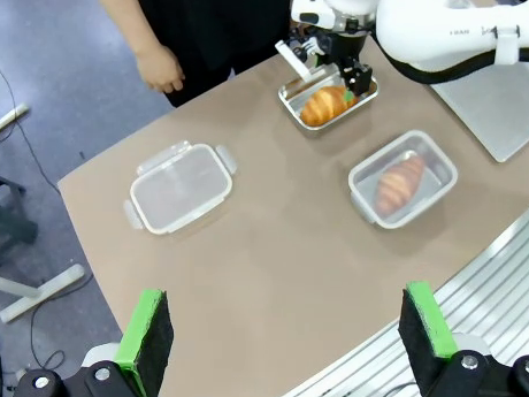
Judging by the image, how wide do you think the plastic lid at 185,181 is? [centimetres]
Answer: 21.2cm
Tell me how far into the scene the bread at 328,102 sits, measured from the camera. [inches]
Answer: 31.8in
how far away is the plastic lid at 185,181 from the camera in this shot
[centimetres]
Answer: 79.5cm
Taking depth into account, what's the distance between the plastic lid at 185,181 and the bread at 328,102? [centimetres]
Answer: 31.7cm
